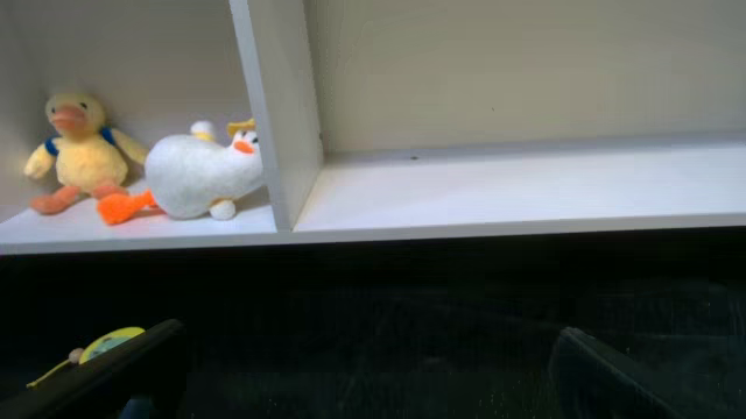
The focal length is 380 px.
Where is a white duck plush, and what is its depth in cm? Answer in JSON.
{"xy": [205, 175], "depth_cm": 32.7}
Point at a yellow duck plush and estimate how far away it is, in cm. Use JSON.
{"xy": [76, 151], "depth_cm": 40.3}
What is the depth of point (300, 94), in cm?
37.2
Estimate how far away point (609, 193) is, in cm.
33.3
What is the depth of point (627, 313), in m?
0.323
